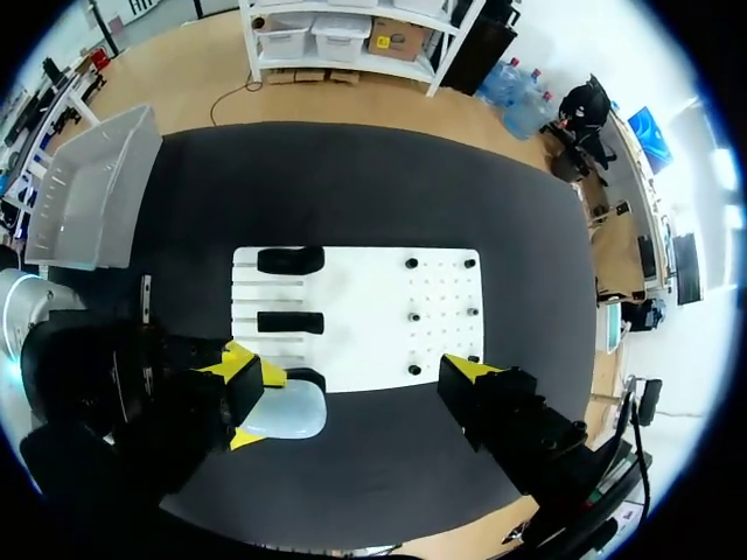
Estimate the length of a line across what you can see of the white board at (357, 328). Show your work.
Real size ≈ 15.7 cm
Opposite edges: (357, 247), (357, 390)
Size in the image = 390 − 247 = 143 px
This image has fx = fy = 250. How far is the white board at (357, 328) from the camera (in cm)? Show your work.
Distance from the camera = focal length × real size ÷ size in the image = 250 × 15.7 ÷ 143 = 27.4 cm
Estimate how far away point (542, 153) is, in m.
1.39
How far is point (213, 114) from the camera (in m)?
1.07
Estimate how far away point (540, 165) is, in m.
1.36
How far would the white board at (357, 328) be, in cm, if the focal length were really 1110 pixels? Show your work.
Distance from the camera = focal length × real size ÷ size in the image = 1110 × 15.7 ÷ 143 = 121.9 cm
